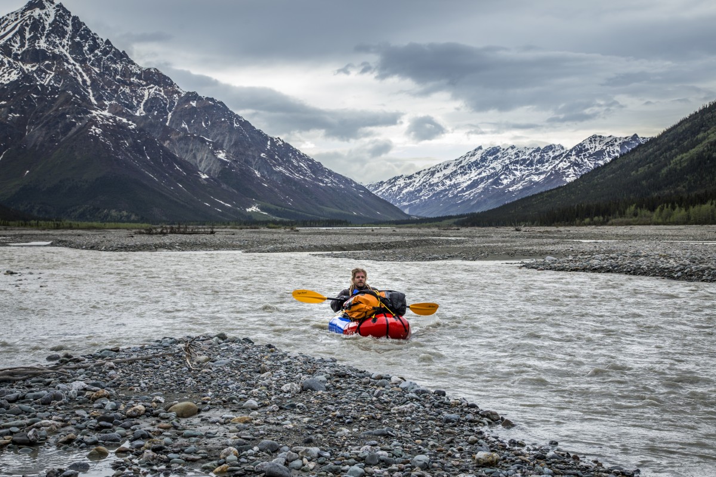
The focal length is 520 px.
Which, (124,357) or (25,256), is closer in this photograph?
(124,357)

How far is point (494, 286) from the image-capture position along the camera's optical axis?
26141 mm

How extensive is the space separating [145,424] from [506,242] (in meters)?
60.1

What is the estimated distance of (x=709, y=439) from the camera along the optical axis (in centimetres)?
773

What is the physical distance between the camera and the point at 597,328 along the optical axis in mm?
16125

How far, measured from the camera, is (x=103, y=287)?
2545cm

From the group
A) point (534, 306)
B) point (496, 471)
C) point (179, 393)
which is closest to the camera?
point (496, 471)

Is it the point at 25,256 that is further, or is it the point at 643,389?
the point at 25,256

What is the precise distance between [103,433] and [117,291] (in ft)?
60.5

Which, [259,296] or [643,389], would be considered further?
[259,296]

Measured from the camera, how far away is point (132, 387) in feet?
31.5

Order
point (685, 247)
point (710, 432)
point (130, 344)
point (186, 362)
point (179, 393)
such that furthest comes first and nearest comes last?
point (685, 247)
point (130, 344)
point (186, 362)
point (179, 393)
point (710, 432)

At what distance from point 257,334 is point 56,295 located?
1233 cm

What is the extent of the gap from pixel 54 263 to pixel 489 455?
40.2 m

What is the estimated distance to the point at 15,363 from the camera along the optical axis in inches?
460

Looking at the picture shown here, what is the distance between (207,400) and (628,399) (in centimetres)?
757

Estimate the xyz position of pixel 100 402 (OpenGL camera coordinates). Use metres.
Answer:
(-4.21, -2.68, -8.55)

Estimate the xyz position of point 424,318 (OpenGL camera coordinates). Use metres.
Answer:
(2.39, -2.88, -18.78)

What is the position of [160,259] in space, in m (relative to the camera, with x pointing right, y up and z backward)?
(-16.37, -1.71, -43.44)

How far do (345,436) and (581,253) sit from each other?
3758 cm

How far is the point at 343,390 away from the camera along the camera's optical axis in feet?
31.9

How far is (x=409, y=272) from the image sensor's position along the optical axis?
33.8 metres

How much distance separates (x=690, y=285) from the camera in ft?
82.1
